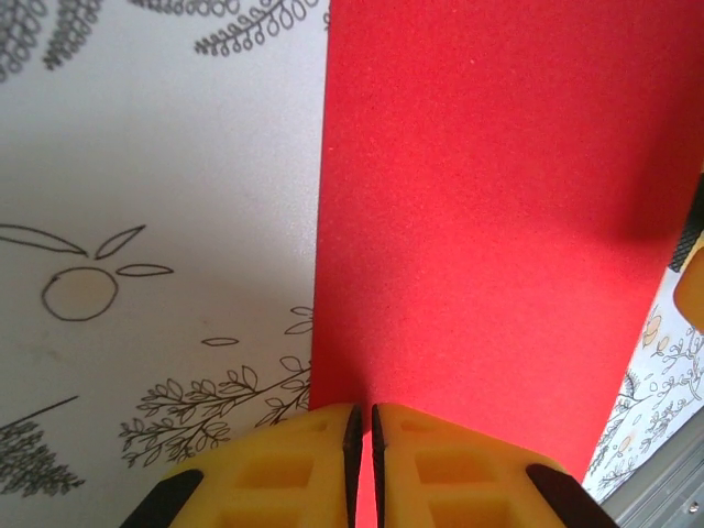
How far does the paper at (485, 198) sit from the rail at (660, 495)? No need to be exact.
Just about 296 mm.
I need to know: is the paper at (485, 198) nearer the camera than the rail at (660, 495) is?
Yes.
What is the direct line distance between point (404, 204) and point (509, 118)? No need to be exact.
Around 27 mm, point to point.
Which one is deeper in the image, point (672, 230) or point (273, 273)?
I'd go with point (672, 230).
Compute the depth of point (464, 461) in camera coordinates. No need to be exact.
69 mm or so.
